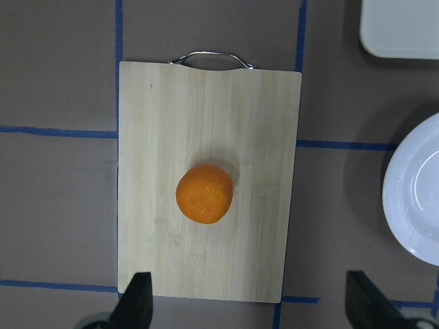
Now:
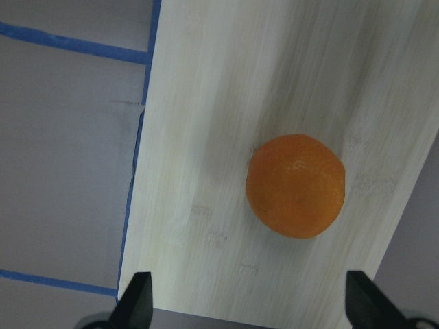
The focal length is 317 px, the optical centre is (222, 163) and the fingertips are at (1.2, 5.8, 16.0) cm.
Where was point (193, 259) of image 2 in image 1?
[162, 255]
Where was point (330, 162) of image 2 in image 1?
[214, 176]
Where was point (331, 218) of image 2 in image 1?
[220, 207]
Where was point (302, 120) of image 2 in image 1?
[210, 156]
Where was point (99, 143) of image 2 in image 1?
[95, 188]
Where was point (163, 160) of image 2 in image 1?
[133, 192]
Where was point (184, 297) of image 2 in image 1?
[160, 284]
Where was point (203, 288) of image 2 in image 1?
[172, 275]
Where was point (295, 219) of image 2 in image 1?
[200, 211]
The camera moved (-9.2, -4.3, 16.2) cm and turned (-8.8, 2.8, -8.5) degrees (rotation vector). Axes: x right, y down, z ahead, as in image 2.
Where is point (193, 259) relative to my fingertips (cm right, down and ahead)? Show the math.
In image 1: (162, 255)
Lens distortion: small
With the camera's turn undone = (162, 255) rotated by (8.8, -2.8, 8.5) degrees = (139, 194)
Parallax in y = 194 - 259 = -65 px
Pixels from centre = 194 - 163 = 31 px
Depth = (focal length · move down - pixels from centre · move ahead) / parallax = (317 · (-4.3) - 31 · 16.2) / (-65) = (-1363.1 - 502.2) / (-65) = -1865.3 / (-65) = 28.7 cm
Right of the camera = (x - centre x) · depth / focal length = (193 - 222) · 28.7 / 317 = -2.6 cm
Down from the camera = (y - centre y) · depth / focal length = (259 - 163) · 28.7 / 317 = 8.7 cm
From the fingertips = (right, down, depth) - fingertips = (-2.6, 8.7, 28.7) - (1.2, 5.8, 16.0) = (-3.8, 2.9, 12.7) cm
Is that point where the fingertips would close? no
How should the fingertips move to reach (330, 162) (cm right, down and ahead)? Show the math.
In image 1: (214, 176)
Lens distortion: small
With the camera's turn undone = (214, 176) rotated by (8.8, -2.8, 8.5) degrees = (200, 125)
Parallax in x = 200 - 330 = -130 px
Pixels from centre = 200 - 222 = -22 px
Depth = (focal length · move right - pixels from centre · move ahead) / parallax = (317 · (-9.2) - (-22) · 16.2) / (-130) = (-2916.4 - (-356.4)) / (-130) = -2560 / (-130) = 19.7 cm
Right of the camera = (x - centre x) · depth / focal length = (330 - 222) · 19.7 / 317 = 6.7 cm
Down from the camera = (y - centre y) · depth / focal length = (162 - 163) · 19.7 / 317 = -0.1 cm
From the fingertips = (right, down, depth) - fingertips = (6.7, -0.1, 19.7) - (1.2, 5.8, 16.0) = (5.5, -5.9, 3.7) cm
Is that point where the fingertips would close? no
